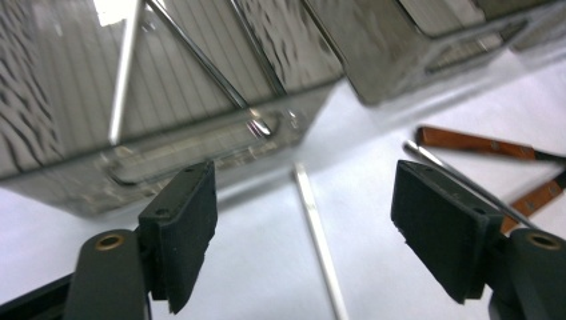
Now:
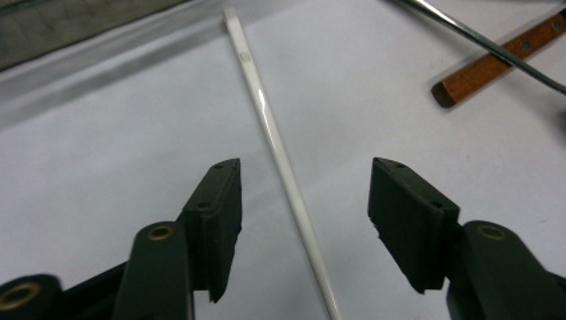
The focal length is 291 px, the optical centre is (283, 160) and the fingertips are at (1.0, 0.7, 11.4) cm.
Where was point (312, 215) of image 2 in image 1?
out of view
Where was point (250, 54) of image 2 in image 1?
[313, 201]
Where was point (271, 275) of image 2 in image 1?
out of view
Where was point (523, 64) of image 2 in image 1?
[528, 221]
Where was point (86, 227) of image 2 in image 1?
out of view
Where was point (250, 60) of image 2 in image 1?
[314, 208]
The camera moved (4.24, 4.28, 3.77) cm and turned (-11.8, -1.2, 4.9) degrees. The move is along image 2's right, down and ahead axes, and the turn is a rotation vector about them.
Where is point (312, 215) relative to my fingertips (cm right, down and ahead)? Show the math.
In image 1: out of view, so can't triangulate
Depth by eye ~ 14.7 cm
Right of the camera = (x - centre x) * depth / focal length = (312 - 283) * 14.7 / 291 = 1.5 cm
Down from the camera = (y - centre y) * depth / focal length = (215 - 160) * 14.7 / 291 = 2.8 cm
Offset = (right, down, depth) - fingertips = (1.5, 2.8, 14.7) - (1.0, 0.7, 11.4) = (0.5, 2.1, 3.3) cm
If I closed now, would that point be between the fingertips? no
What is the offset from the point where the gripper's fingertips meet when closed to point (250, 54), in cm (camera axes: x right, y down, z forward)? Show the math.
In image 1: (313, 201)
Lens distortion: small
With the camera's turn undone = (313, 201) rotated by (11.8, 1.2, -4.9) degrees = (320, 138)
Disparity in y = 138 - 54 = 84 px
Pixels from centre = 138 - 160 = -22 px
Depth = (focal length * move down - pixels from centre * move ahead) / disparity = (291 * 4.28 - (-22) * 3.77) / 84 = (1245.48 - (-82.94)) / 84 = 1328.42 / 84 = 15.8 cm
Right of the camera = (x - centre x) * depth / focal length = (250 - 283) * 15.8 / 291 = -1.8 cm
Down from the camera = (y - centre y) * depth / focal length = (54 - 160) * 15.8 / 291 = -5.8 cm
Offset = (right, down, depth) - fingertips = (-1.8, -5.8, 15.8) - (1.0, 0.7, 11.4) = (-2.8, -6.5, 4.4) cm
If I closed now, would that point be between the fingertips? no
